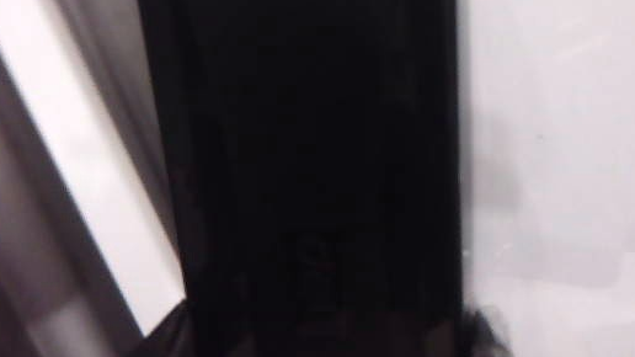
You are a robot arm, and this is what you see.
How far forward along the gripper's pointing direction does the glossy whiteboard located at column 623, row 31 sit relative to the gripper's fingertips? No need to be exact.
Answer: 3cm
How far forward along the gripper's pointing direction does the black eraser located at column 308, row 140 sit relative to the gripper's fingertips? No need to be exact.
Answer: 2cm
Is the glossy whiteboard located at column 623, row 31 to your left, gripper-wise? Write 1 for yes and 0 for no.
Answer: 0
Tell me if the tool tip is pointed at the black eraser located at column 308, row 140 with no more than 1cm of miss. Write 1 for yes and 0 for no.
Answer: 0
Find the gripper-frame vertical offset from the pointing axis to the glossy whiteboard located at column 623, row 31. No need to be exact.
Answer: up 4cm
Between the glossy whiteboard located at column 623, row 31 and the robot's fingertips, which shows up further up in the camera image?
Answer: the glossy whiteboard located at column 623, row 31
